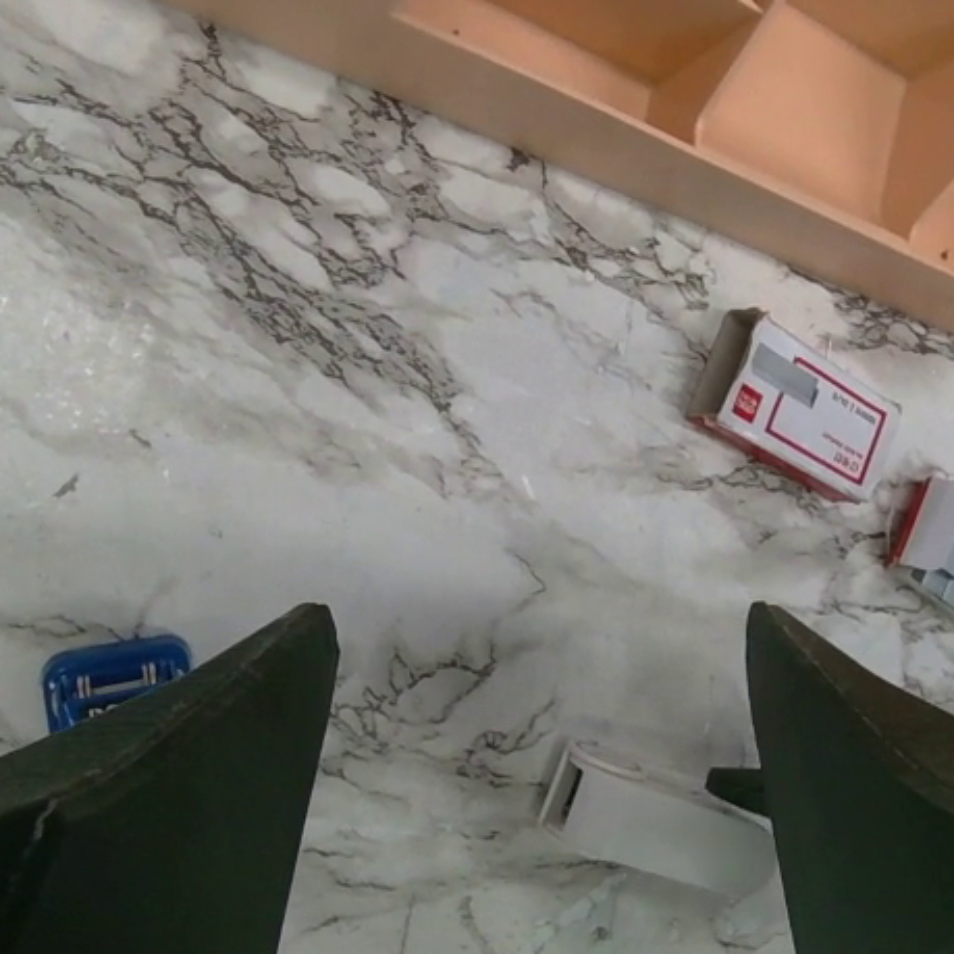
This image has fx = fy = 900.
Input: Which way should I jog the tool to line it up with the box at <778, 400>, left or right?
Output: Right
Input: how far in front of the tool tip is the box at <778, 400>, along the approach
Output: 0.127 m
